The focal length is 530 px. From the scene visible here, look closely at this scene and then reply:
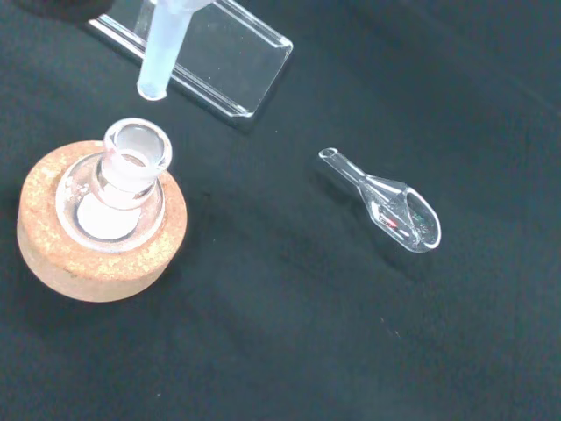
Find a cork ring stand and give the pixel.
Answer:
(102, 274)

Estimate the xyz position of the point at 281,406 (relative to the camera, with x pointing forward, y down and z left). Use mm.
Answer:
(292, 106, 1)

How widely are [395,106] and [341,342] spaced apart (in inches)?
8.95

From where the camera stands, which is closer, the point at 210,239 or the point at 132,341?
the point at 132,341

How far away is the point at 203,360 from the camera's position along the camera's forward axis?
0.28 metres

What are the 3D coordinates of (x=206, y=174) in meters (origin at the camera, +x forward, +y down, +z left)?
(0.339, -0.023, 0.049)

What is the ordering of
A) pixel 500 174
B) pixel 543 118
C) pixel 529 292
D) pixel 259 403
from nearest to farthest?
pixel 259 403 < pixel 529 292 < pixel 500 174 < pixel 543 118

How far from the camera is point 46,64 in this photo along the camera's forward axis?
0.32 m

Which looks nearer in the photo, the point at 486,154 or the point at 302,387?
the point at 302,387

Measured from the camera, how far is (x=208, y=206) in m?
0.33

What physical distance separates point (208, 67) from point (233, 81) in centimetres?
2.0

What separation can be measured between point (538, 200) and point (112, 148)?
0.42 meters

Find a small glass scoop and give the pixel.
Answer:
(390, 203)

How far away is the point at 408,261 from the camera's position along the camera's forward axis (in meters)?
0.39

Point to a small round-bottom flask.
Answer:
(125, 178)

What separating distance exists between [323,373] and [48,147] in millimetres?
201

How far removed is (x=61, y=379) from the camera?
24.9cm

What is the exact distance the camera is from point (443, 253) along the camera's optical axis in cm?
40.7

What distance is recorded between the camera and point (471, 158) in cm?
48.1

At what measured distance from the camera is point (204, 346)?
0.29m
